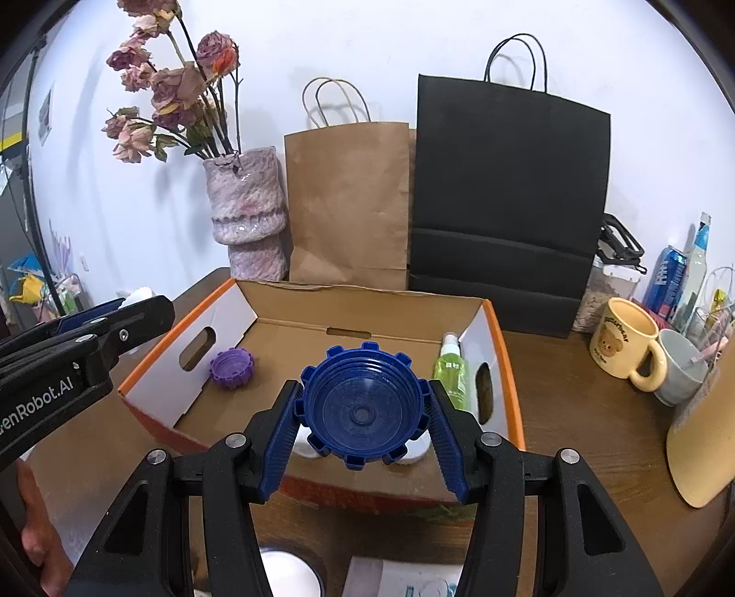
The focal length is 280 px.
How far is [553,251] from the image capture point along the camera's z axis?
0.292m

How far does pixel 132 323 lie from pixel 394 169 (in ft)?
1.170

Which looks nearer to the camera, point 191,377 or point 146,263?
point 191,377

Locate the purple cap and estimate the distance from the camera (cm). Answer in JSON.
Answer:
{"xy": [232, 368], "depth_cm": 28.1}

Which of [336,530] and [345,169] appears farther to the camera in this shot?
[345,169]

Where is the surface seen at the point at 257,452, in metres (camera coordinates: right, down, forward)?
(-0.030, 0.040, 0.069)

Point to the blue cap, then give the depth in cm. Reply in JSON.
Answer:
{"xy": [362, 406], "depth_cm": 10.9}

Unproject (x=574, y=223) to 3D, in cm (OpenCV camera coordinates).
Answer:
(26.0, -10.8, 26.4)

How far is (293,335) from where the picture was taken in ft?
1.184

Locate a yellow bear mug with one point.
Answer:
(625, 340)

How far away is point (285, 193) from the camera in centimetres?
44.4

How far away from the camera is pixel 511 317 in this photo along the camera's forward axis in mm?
352

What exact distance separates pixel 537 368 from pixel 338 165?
38.4cm

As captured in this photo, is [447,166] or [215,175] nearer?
[447,166]

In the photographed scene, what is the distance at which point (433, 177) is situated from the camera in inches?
11.79

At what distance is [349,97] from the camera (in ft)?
1.147

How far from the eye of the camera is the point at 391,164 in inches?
13.68

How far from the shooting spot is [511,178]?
0.270m

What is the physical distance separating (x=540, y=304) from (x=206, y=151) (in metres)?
0.546

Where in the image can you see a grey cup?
[682, 368]

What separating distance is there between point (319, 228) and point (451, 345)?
26.6 centimetres

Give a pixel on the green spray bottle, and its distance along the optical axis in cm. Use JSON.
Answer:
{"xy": [450, 372], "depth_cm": 26.3}
